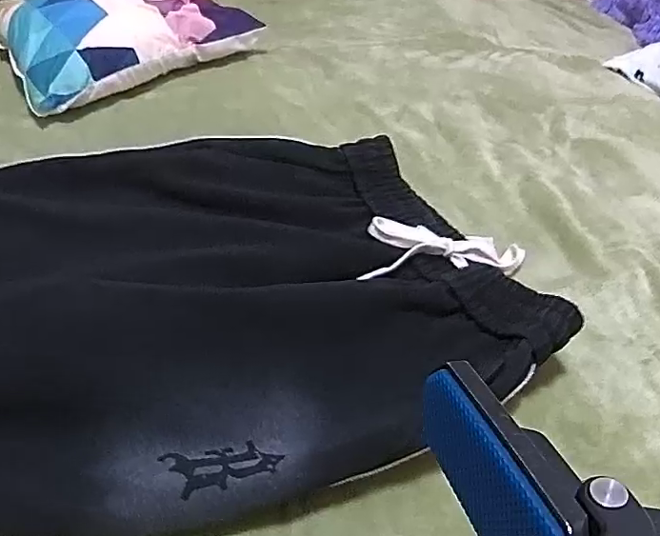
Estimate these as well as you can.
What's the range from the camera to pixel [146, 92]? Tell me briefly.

Approximately 71.4 cm.

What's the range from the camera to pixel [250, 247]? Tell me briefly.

Approximately 47.8 cm.

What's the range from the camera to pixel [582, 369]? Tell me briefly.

Approximately 44.1 cm.

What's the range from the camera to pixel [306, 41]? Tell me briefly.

Approximately 89.1 cm.

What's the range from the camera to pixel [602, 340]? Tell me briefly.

Approximately 46.8 cm.

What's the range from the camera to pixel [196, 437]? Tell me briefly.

Approximately 35.1 cm.

